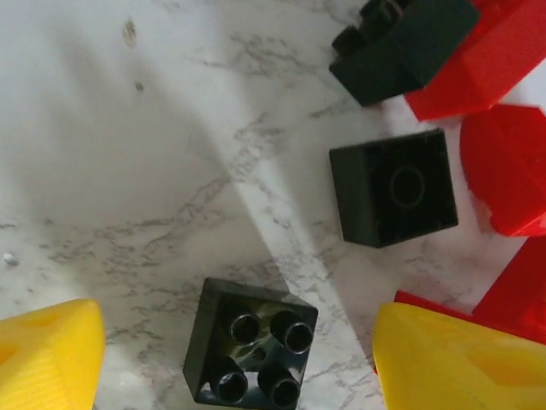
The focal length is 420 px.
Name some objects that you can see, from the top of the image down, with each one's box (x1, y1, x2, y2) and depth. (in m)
1. black toy brick: [330, 130, 457, 248], 0.126 m
2. black toy brick: [184, 278, 318, 410], 0.116 m

